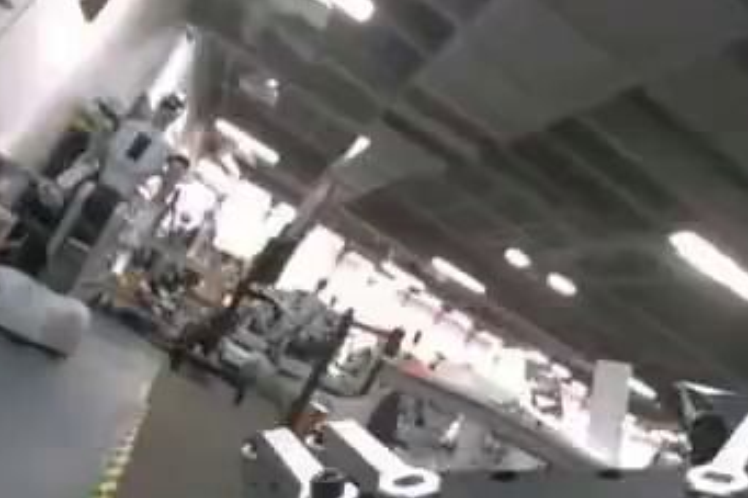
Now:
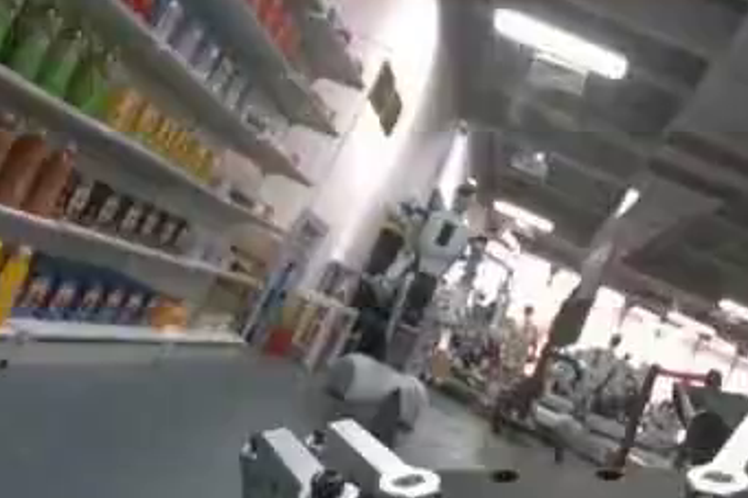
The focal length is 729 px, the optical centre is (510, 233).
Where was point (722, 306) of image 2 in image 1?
[434, 263]
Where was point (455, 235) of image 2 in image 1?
[149, 150]
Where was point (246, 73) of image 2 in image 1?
out of view
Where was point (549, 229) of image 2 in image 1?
[273, 159]
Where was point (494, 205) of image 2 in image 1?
[216, 123]
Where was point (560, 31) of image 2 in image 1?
out of view
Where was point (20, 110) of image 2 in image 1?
out of view
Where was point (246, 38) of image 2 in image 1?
out of view
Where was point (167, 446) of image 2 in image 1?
out of view
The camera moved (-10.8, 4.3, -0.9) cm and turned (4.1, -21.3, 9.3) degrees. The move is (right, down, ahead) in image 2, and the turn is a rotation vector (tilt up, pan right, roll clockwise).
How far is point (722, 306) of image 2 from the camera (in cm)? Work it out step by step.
Same point in image 1: (434, 263)
Lens distortion: small
Corrected for the turn = (434, 263) rotated by (-4.1, 21.3, -9.3) degrees = (720, 307)
Disparity in x = 720 − 722 = -2 px, too small to triangulate
Depth by eye ≈ 859.6 cm
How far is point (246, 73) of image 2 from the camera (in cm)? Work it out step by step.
Same point in image 1: out of view, so can't triangulate
Depth by eye ≈ 363.8 cm
